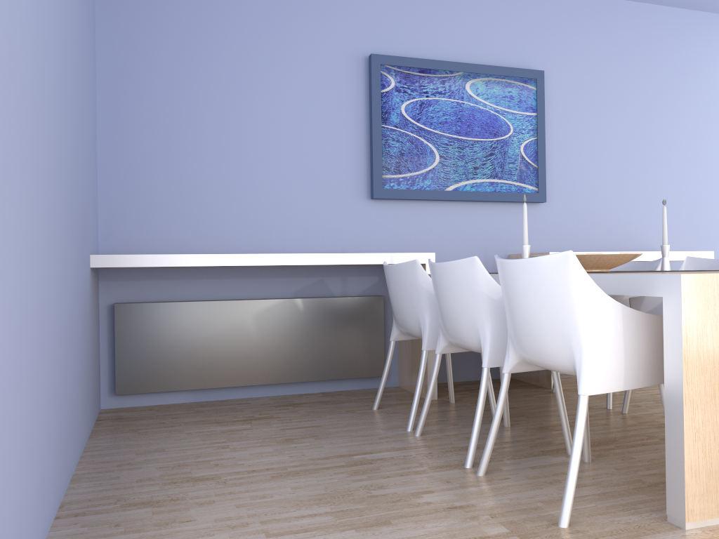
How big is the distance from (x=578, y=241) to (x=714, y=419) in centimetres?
276

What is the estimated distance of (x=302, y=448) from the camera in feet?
8.56

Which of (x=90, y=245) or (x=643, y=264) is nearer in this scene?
(x=90, y=245)

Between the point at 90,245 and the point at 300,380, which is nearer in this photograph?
the point at 90,245

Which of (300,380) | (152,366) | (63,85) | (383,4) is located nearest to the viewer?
(63,85)

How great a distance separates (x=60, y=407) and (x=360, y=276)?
2.15 m

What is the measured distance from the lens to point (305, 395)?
3739 millimetres

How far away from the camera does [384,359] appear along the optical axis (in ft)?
12.7

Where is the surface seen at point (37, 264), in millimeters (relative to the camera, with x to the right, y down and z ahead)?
(-874, -14, 1689)

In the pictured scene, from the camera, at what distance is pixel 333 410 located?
3311 millimetres

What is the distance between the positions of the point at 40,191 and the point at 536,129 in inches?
131

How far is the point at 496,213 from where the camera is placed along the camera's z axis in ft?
13.8

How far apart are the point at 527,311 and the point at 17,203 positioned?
58.0 inches

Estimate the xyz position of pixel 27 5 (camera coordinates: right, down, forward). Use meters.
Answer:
(-0.86, -0.68, 1.61)

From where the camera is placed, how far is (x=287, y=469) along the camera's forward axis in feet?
7.68

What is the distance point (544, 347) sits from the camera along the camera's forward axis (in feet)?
6.47

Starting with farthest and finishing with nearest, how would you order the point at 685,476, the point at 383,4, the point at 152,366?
the point at 383,4 → the point at 152,366 → the point at 685,476

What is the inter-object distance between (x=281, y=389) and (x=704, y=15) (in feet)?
13.9

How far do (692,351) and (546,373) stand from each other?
214 centimetres

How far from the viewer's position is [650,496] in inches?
78.9

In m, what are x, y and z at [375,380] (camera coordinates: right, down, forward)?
(0.10, 0.70, 3.94)

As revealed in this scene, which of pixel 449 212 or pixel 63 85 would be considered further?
pixel 449 212

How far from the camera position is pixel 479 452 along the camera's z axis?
2.52 meters
